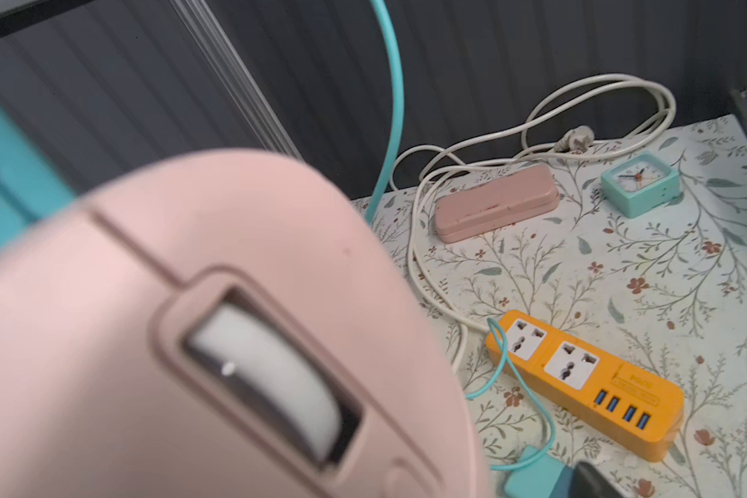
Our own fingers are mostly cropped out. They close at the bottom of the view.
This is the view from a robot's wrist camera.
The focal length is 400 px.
> How far does the TCP still need to travel forward to reach the level of the orange power strip seen at (x=620, y=397)? Use a full sentence.
The orange power strip seen at (x=620, y=397) lies ahead of the gripper tips, along the gripper axis, by 16.0 centimetres.
> Do you need to move left to be aligned with the orange power strip seen at (x=620, y=397)?
nope
